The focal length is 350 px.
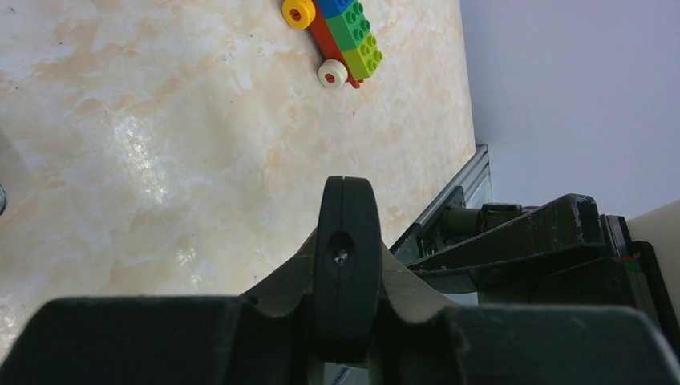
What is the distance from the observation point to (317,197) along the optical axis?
1.135 feet

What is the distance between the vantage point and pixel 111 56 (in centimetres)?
19.8

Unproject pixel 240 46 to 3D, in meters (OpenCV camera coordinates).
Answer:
(-0.082, -0.114, 0.269)

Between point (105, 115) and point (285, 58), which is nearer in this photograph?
point (105, 115)

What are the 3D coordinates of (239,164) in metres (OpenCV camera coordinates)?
(-0.083, -0.022, 0.271)

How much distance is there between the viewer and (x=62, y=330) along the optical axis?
0.107 feet

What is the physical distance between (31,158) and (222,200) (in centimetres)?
11.2

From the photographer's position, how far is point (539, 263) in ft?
0.479

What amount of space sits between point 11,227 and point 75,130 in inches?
2.22

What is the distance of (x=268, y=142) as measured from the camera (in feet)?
0.963

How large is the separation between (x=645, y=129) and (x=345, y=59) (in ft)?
2.075

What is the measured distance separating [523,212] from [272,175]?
0.376 meters

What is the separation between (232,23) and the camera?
0.262 meters

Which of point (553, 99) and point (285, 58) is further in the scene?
point (553, 99)

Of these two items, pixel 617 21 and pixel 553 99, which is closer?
pixel 617 21

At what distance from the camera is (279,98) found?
0.991 feet

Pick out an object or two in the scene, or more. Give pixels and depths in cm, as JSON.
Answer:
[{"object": "colourful toy-brick train", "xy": [337, 41], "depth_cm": 31.6}]

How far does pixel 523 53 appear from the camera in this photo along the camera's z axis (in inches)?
27.27
